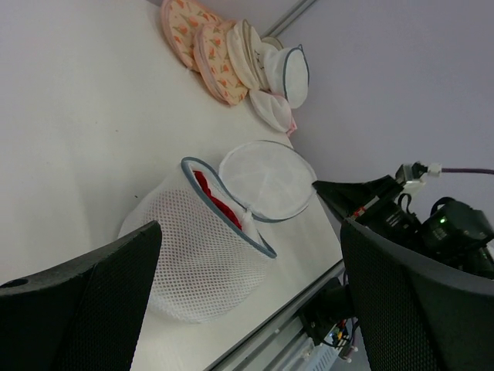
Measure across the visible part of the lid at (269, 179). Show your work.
Real size ≈ 15.4 cm
Opposite edges: (235, 148), (303, 210)
Size in pixels = √((303 − 235)² + (210 − 148)²) = 92 px
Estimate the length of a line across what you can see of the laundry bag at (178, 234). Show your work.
Real size ≈ 16.6 cm
Opposite edges: (146, 196), (237, 305)
Size in pixels = √((237 − 146)² + (305 − 196)²) = 142 px
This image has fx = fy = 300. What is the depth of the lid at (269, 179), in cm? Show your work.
Distance from the camera = focal length × real size ÷ size in pixels = 300 × 15.4 ÷ 92 = 50.2 cm
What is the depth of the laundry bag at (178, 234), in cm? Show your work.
Distance from the camera = focal length × real size ÷ size in pixels = 300 × 16.6 ÷ 142 = 35.1 cm
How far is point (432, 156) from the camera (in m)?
0.755
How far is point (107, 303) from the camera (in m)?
0.095
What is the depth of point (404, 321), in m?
0.085
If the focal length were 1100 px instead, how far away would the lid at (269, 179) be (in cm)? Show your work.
Distance from the camera = focal length × real size ÷ size in pixels = 1100 × 15.4 ÷ 92 = 184.1 cm
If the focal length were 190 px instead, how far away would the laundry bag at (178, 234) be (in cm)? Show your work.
Distance from the camera = focal length × real size ÷ size in pixels = 190 × 16.6 ÷ 142 = 22.2 cm
